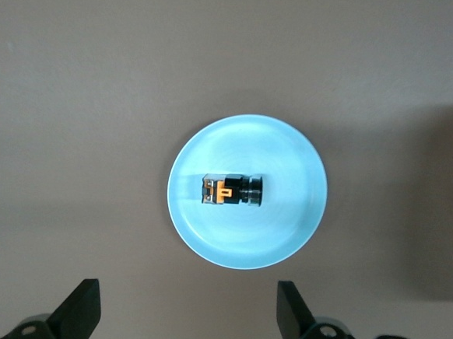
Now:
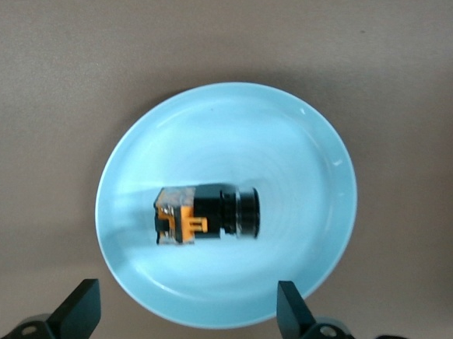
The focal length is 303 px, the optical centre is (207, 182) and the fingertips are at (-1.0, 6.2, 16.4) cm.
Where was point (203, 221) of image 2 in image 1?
[229, 191]
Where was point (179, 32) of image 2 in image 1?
[224, 86]
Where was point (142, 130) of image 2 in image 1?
[199, 138]
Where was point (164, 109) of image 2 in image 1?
[213, 127]
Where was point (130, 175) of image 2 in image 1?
[189, 164]
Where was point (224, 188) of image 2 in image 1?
[243, 176]
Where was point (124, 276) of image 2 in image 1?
[178, 225]
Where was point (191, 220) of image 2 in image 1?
[223, 190]
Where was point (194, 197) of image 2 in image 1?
[226, 177]
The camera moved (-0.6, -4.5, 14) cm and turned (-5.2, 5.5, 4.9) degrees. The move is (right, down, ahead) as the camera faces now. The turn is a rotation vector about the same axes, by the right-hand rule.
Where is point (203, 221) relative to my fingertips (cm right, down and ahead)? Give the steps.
In image 1: (229, 191)
Lens distortion: small
Without the rotation = (229, 191) rotated by (5.2, -5.5, -4.9) degrees = (199, 163)
Disparity in y = 163 − 221 = -58 px
Pixels from centre = 163 − 182 = -19 px
Depth = (focal length × move down − pixels from centre × move ahead) / disparity = (303 × (-4.5) − (-19) × 14) / (-58) = (-1363.5 − (-266)) / (-58) = -1097.5 / (-58) = 18.9 cm
Right of the camera = (x − centre x) × depth / focal length = (203 − 207) × 18.9 / 303 = -0.2 cm
Down from the camera = (y − centre y) × depth / focal length = (221 − 182) × 18.9 / 303 = 2.4 cm
From the fingertips = (right, down, depth) − fingertips = (-0.2, 2.4, 18.9) − (-1.0, 6.2, 16.4) = (0.8, -3.8, 2.5) cm
Between the fingers? no
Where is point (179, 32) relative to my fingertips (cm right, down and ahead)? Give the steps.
In image 1: (224, 86)
Lens distortion: small
Without the rotation = (224, 86) rotated by (5.2, -5.5, -4.9) degrees = (185, 55)
Disparity in y = 55 − 32 = 23 px
Pixels from centre = 55 − 182 = -127 px
Depth = (focal length × move down − pixels from centre × move ahead) / disparity = (303 × (-4.5) − (-127) × 14) / 23 = (-1363.5 − (-1778)) / 23 = 414.5 / 23 = 18.0 cm
Right of the camera = (x − centre x) × depth / focal length = (179 − 207) × 18.0 / 303 = -1.7 cm
Down from the camera = (y − centre y) × depth / focal length = (32 − 182) × 18.0 / 303 = -8.9 cm
From the fingertips = (right, down, depth) − fingertips = (-1.7, -8.9, 18.0) − (-1.0, 6.2, 16.4) = (-0.7, -15.1, 1.6) cm
Between the fingers? no
